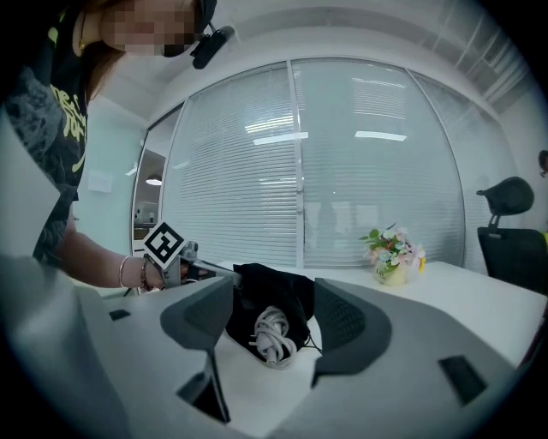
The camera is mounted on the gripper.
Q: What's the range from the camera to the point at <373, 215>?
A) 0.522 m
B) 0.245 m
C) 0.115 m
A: A) 0.522 m
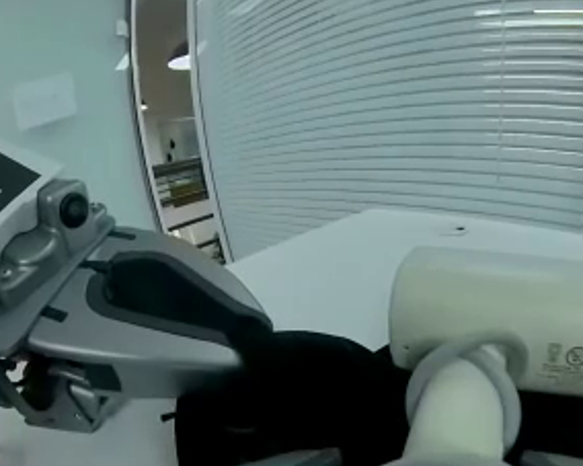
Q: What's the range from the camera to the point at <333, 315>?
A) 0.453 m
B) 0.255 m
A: B) 0.255 m
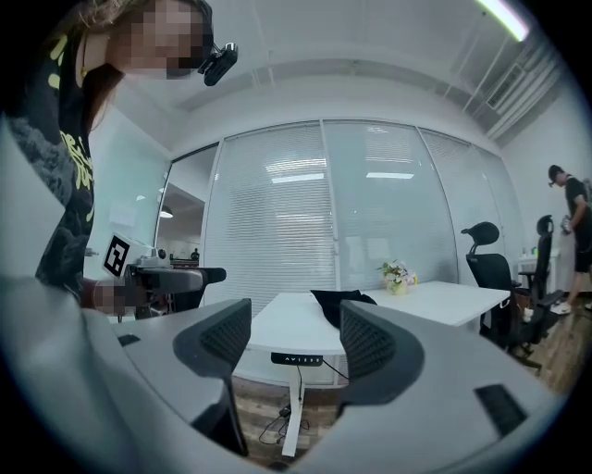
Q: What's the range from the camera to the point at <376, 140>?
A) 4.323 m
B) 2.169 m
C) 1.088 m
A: C) 1.088 m
